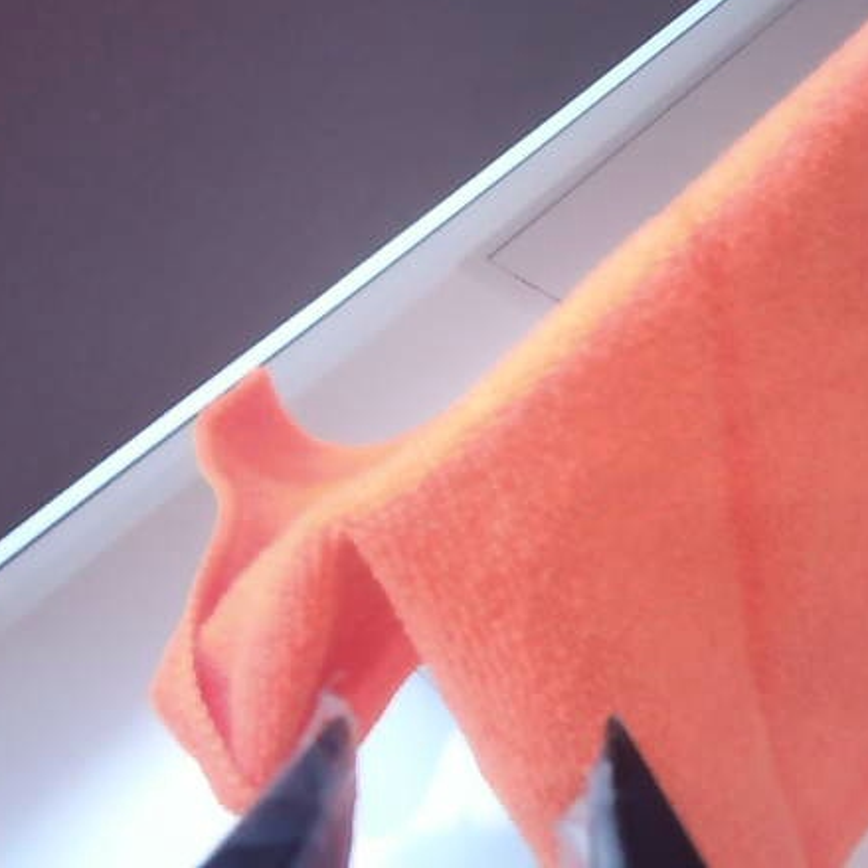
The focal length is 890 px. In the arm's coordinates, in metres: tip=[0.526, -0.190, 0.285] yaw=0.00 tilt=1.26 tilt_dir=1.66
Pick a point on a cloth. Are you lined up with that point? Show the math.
Cloth: at (801, 416)
Going straight down, the gripper lands: below the image
Gap right in the image ≈ 0.046 m
Gap up in the image ≈ 0.094 m
Image right, in the arm's axes = (cos(yaw), sin(yaw)) = (cos(0.00), sin(0.00)) = (1.000, 0.000)
Image up, in the arm's axes = (-sin(yaw), cos(yaw)) = (0.000, 1.000)
Move = gap right * image right + gap up * image up = 0.046 * (1.000, 0.000) + 0.094 * (0.000, 1.000) = (0.046, 0.094) m
Target = tip + move = (0.526, -0.190) + (0.046, 0.094) = (0.572, -0.096) m
Distance to move = sqrt(0.046^2 + 0.094^2) = 0.105 m
Lined up (within 0.02 m)? 0.105 >= 0.02, so no
